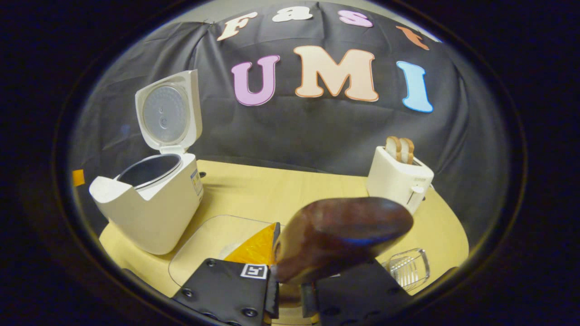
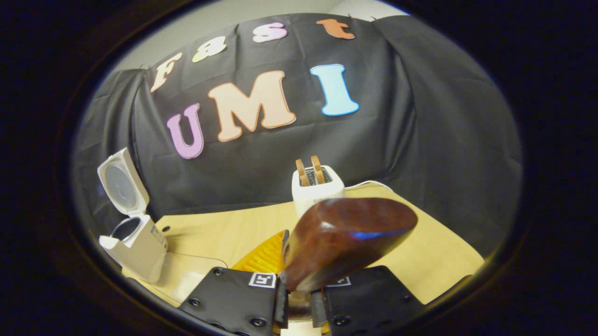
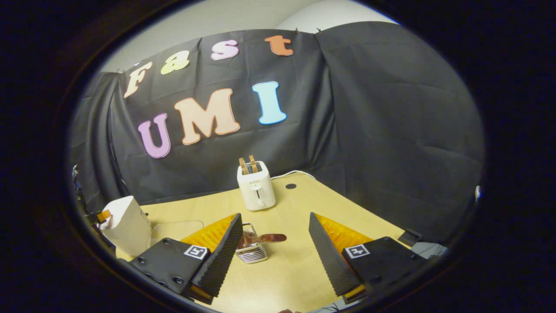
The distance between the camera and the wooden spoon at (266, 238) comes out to 8.7 inches.
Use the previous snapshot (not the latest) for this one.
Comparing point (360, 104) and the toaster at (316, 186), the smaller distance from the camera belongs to the toaster at (316, 186).
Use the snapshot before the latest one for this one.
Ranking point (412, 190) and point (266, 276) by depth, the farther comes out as point (412, 190).
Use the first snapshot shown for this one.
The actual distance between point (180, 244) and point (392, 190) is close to 21.0 inches.
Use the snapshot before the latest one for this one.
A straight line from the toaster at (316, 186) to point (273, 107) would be 20.0 inches long.
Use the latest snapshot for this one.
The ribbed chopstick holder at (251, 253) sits 10.7 inches from the camera.
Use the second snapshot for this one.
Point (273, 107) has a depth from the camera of 25.1 inches.
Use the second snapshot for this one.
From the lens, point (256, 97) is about 24.3 inches away.
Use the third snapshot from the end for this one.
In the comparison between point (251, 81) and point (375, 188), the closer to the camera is point (375, 188).
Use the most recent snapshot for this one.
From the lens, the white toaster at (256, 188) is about 20.0 inches away.
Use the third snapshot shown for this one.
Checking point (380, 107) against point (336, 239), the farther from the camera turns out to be point (380, 107).
